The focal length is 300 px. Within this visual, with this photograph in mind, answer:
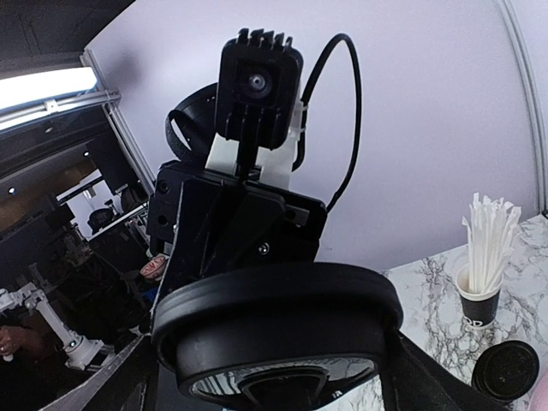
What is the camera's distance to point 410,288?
61.0cm

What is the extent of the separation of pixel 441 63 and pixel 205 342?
705mm

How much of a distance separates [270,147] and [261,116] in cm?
1.6

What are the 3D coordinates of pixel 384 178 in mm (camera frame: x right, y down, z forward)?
(281, -60, 672)

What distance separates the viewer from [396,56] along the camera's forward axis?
1.801 ft

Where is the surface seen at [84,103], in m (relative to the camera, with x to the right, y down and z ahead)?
(-0.446, -0.245, 0.599)

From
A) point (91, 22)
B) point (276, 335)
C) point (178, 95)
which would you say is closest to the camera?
point (276, 335)

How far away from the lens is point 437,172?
633 millimetres

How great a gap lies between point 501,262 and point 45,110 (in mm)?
866

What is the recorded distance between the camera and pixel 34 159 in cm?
372.1

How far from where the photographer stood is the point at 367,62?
1.874 feet

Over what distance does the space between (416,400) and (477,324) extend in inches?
19.58

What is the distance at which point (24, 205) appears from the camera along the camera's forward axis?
3.38 meters

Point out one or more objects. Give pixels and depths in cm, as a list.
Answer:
- lid [275, 325]: 6.5 cm

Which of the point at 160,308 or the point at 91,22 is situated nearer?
the point at 160,308

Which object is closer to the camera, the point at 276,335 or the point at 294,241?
the point at 276,335

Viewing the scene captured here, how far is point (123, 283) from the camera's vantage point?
2.49 m

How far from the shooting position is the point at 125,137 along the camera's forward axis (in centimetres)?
76.2
